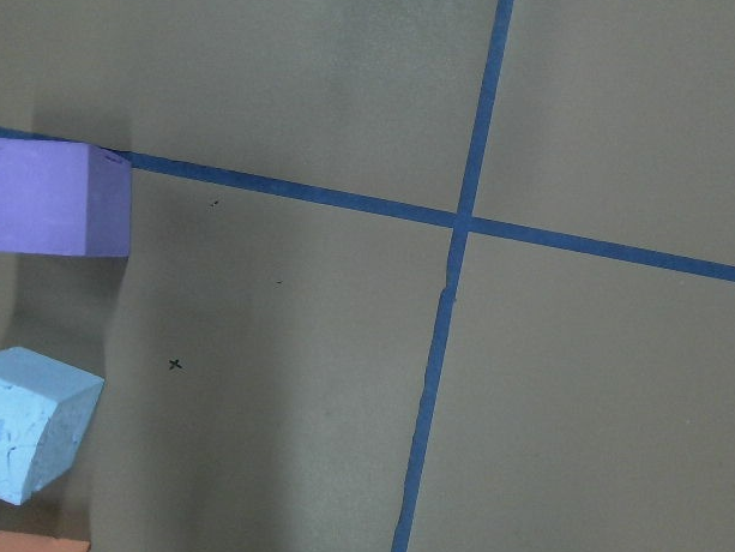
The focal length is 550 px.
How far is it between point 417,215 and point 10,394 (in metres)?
0.26

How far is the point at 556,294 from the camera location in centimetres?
37.2

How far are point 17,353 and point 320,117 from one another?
0.789ft

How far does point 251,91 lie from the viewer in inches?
14.08

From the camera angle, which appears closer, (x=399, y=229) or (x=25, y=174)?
(x=25, y=174)

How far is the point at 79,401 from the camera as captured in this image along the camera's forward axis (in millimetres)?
333

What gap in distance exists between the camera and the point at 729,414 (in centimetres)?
38.2

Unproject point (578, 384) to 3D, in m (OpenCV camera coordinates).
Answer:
(0.143, 0.074, 0.376)

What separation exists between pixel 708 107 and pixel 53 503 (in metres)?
0.51

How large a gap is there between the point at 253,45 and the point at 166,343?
201 mm

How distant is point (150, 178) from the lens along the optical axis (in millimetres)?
357

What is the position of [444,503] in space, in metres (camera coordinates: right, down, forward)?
(0.052, 0.154, 0.375)

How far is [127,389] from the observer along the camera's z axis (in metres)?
0.36

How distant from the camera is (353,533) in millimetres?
374

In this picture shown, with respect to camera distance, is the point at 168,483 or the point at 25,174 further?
the point at 168,483

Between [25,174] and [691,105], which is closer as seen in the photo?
[25,174]

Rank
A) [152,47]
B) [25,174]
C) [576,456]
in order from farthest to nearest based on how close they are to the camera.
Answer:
[576,456] → [152,47] → [25,174]

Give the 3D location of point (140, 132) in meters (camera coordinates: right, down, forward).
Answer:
(-0.145, -0.092, 0.356)

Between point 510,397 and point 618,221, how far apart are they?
13.9 cm

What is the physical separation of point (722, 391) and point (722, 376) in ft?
0.04

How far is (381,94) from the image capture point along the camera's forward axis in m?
0.36

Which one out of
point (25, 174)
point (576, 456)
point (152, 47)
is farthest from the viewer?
point (576, 456)

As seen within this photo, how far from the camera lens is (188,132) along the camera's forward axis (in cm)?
35.7
